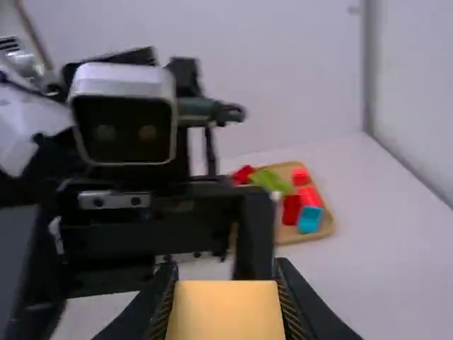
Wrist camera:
Q: How far off is the block at (x=310, y=219) from whoever took this picture?
a. 333 mm b. 234 mm c. 473 mm
A: c
Q: Does the block at (x=310, y=219) measure less than 62 mm from side to side?
a. No b. Yes
A: b
